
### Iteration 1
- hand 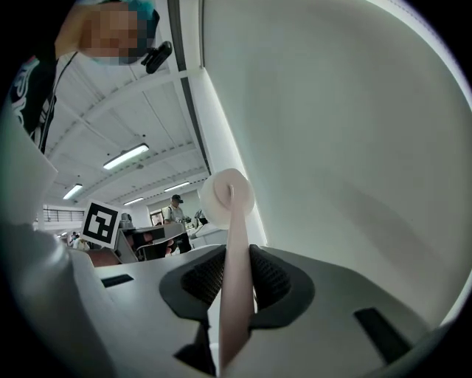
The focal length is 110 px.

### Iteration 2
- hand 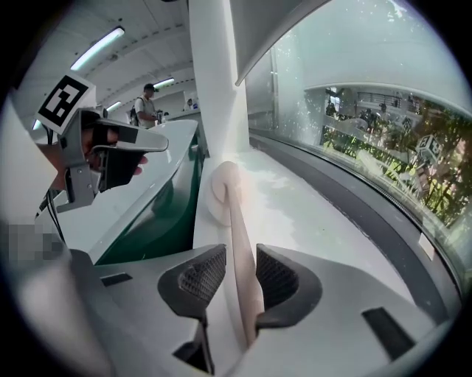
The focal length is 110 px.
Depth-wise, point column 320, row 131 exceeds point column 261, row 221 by 0.4 meters.
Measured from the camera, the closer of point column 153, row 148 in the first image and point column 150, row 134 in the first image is point column 150, row 134 in the first image.
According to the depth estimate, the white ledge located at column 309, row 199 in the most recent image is 0.2 meters from the camera.
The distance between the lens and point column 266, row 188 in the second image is 0.3 meters.
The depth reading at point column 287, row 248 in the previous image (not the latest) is 0.4 meters.
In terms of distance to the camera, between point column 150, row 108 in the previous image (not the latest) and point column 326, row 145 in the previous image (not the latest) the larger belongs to point column 150, row 108 in the previous image (not the latest).
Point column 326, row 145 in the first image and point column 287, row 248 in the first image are 0.4 meters apart.
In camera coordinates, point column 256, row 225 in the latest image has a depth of 0.2 meters.
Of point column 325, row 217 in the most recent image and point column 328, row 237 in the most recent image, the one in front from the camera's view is point column 328, row 237 in the most recent image.
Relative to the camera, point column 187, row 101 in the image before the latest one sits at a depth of 1.5 meters.
